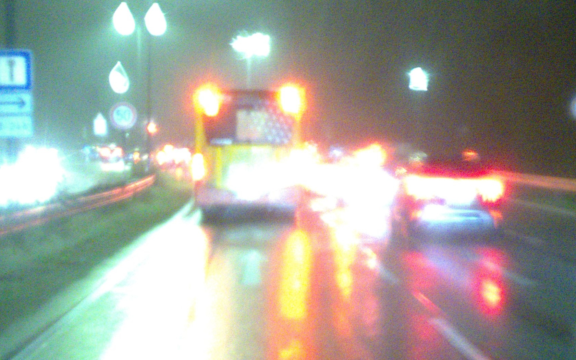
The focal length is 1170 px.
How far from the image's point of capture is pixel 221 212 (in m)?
27.0

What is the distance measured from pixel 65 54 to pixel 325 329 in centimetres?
827

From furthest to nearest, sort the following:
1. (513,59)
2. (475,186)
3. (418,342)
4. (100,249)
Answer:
1. (513,59)
2. (475,186)
3. (100,249)
4. (418,342)

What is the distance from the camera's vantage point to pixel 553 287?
45.9ft

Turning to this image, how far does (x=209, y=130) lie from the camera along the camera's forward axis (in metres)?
27.0

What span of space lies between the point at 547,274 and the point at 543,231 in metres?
4.78

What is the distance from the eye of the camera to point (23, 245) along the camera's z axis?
15.3m

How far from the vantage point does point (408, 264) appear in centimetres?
1761

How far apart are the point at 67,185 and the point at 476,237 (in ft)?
24.3

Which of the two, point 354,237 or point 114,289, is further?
point 354,237

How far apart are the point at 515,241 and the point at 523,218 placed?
50 centimetres

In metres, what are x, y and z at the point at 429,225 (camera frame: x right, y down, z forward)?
(2.50, 0.80, 20.82)

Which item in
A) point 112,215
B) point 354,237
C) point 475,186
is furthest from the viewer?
point 354,237

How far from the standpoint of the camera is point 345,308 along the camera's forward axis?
40.6ft

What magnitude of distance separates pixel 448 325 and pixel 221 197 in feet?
54.0

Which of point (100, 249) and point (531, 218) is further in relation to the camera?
point (531, 218)

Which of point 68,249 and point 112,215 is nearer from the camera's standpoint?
point 68,249

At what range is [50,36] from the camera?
57.5ft

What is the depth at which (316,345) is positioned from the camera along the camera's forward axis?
9.69 metres

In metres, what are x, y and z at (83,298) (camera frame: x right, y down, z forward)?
(-2.23, 1.28, 12.81)

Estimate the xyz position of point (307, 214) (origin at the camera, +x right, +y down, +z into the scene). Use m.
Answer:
(0.49, 0.88, 29.71)

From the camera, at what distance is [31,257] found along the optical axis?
15.4 meters

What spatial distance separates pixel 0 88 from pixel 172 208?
15387 mm
